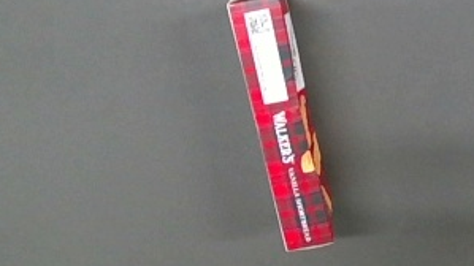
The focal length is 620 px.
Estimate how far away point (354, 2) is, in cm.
56.7
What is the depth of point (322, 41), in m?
0.58
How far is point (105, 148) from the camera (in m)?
0.61
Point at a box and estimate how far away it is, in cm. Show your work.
Location: (260, 16)
Edges: (258, 126), (307, 115)
Apparent size = √((307 − 258)² + (126 − 115)²) = 50 px
Physical size ≈ 4.1 cm
Distance from the camera = focal length × physical size / apparent size = 620 × 4.1 / 50 = 50.8 cm
